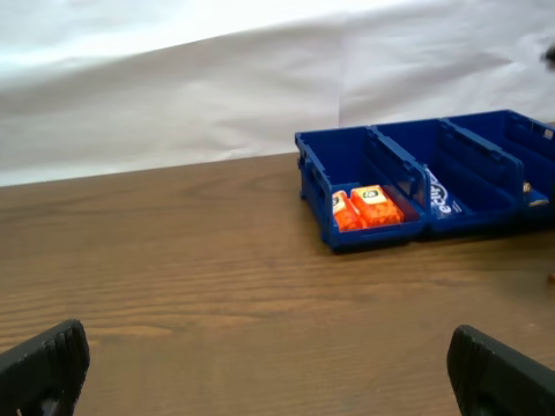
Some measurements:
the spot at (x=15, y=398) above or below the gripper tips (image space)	below
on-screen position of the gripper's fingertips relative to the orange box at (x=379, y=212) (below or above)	below
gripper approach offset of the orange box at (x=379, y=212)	29 centimeters
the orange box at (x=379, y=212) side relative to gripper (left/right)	right
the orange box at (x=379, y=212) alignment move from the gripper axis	11 centimeters right, 11 centimeters down
